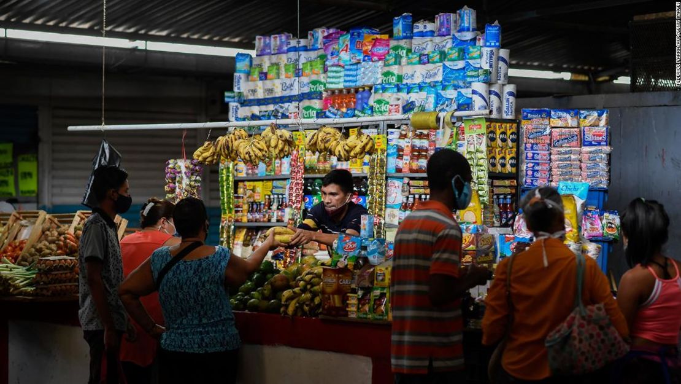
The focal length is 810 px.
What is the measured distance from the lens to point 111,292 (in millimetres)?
5020

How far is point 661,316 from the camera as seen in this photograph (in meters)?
3.63

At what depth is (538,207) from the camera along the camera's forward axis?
3523 mm

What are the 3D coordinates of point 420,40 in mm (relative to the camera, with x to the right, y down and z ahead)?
(821, -1554, 8258)

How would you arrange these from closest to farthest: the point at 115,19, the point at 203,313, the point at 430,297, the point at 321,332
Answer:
the point at 430,297 → the point at 203,313 → the point at 321,332 → the point at 115,19

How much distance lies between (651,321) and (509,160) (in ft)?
15.3

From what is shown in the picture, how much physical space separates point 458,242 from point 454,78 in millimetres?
4690

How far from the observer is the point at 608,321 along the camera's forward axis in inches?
134

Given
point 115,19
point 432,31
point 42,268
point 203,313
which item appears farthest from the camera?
point 115,19

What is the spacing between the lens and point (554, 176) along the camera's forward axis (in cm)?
845

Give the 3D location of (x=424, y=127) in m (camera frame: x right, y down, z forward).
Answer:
(0.62, -0.48, 5.96)

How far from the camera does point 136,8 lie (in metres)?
9.70

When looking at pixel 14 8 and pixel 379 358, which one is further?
pixel 14 8

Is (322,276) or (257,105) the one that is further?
(257,105)

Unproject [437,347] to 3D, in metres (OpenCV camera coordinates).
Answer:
(0.44, 0.70, 3.62)

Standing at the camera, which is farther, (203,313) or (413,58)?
(413,58)

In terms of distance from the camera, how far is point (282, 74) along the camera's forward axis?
9281mm

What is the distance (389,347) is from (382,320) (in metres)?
0.16

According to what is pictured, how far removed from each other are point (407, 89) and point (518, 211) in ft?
5.54

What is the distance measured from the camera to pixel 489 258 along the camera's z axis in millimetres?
4910

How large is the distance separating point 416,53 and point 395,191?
4.70ft

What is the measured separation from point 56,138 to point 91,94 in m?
0.86

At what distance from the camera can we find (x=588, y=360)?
3.39 m
